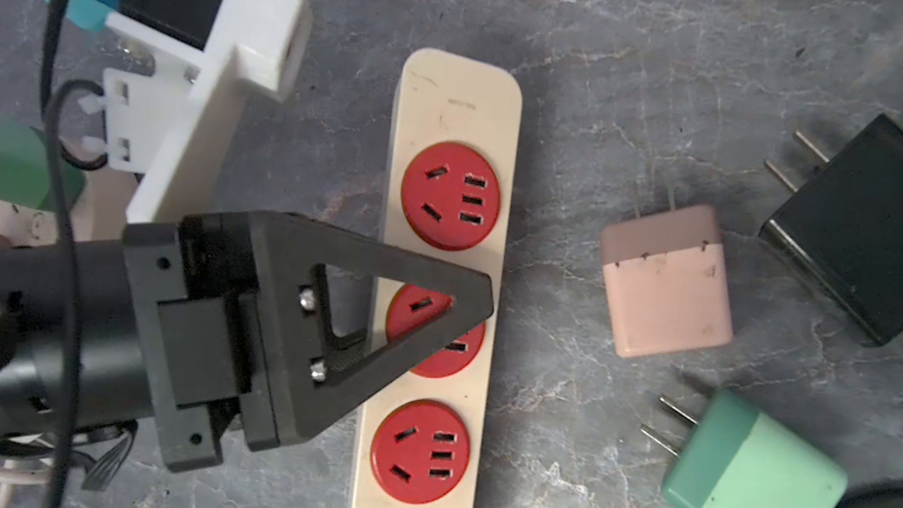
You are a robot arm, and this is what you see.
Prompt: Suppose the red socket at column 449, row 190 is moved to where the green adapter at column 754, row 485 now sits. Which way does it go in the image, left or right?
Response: Right.

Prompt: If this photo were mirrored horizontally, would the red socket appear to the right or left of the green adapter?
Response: Right.

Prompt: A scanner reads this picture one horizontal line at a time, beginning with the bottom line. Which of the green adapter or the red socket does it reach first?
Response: The green adapter.

